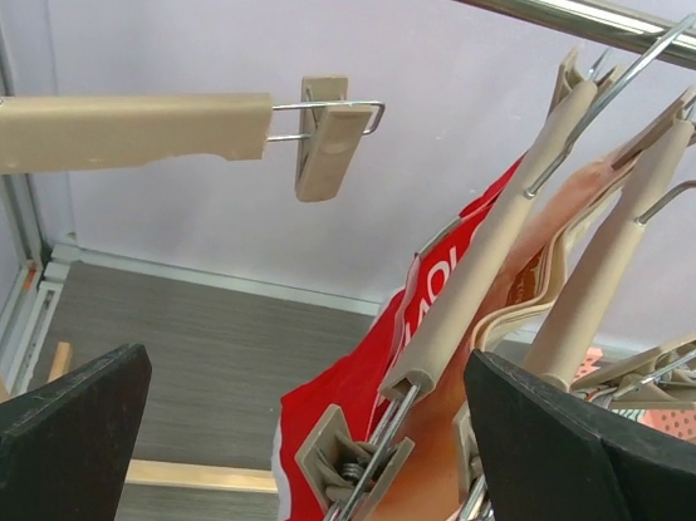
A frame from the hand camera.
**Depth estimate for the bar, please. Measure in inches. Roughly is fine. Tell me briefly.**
6 in, roughly.

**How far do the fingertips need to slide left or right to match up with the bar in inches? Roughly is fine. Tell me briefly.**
Roughly 3 in right.

